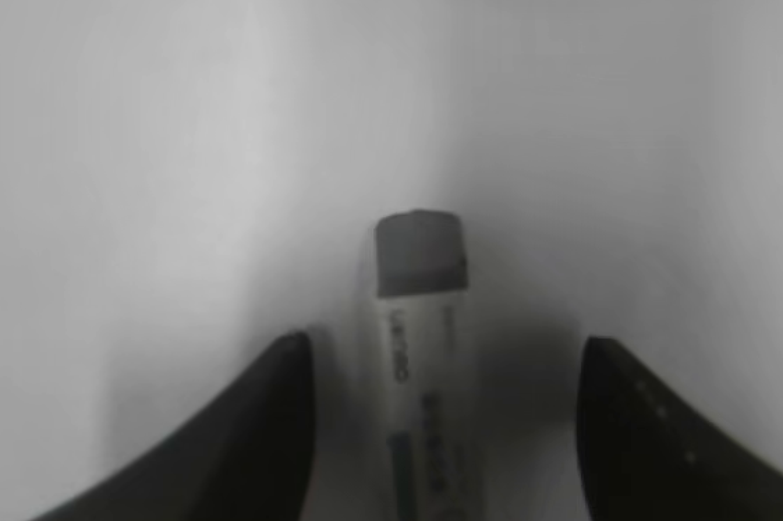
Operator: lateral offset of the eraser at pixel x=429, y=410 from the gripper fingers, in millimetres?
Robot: 3 to the left
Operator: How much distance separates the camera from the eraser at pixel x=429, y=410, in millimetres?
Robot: 116
